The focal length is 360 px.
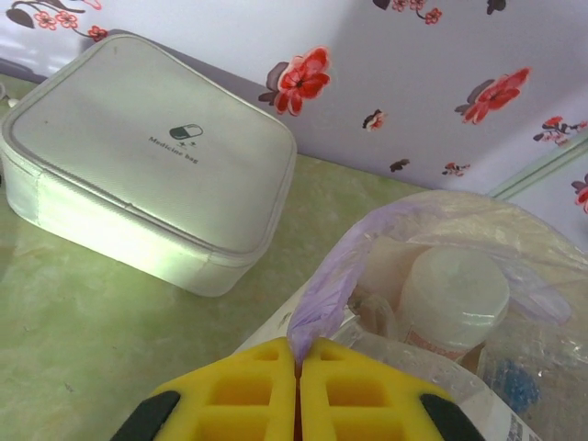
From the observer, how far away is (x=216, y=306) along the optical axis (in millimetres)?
403

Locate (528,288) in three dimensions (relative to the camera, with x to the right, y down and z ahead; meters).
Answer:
(0.141, 0.041, 0.215)

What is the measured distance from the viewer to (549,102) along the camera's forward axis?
2.067 feet

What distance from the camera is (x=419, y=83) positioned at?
1.802 feet

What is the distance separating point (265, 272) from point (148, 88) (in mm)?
252

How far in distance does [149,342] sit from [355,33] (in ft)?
1.439

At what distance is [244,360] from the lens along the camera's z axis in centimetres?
7.6

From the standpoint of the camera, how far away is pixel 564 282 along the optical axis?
0.696 feet

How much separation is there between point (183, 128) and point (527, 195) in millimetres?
777

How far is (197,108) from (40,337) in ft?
0.903

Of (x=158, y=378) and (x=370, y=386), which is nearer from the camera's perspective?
(x=370, y=386)

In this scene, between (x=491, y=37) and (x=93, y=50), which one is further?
(x=491, y=37)

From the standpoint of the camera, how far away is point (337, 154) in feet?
2.169

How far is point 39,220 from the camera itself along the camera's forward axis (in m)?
0.340

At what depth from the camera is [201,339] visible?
37.7 centimetres

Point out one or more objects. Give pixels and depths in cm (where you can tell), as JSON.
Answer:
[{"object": "purple liner bag", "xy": [342, 274], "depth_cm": 10.9}, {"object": "white-capped bottle", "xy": [455, 298]}]

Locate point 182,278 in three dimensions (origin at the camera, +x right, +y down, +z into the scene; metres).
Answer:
(-0.115, 0.060, 0.371)

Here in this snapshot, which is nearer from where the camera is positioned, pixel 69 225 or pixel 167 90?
pixel 69 225
